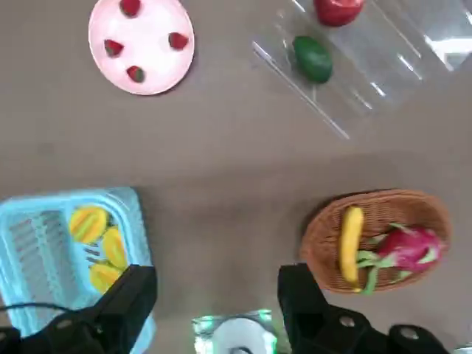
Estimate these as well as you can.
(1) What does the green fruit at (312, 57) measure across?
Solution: About 6.2cm across.
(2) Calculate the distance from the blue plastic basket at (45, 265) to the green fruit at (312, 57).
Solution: Estimated: 64.9cm.
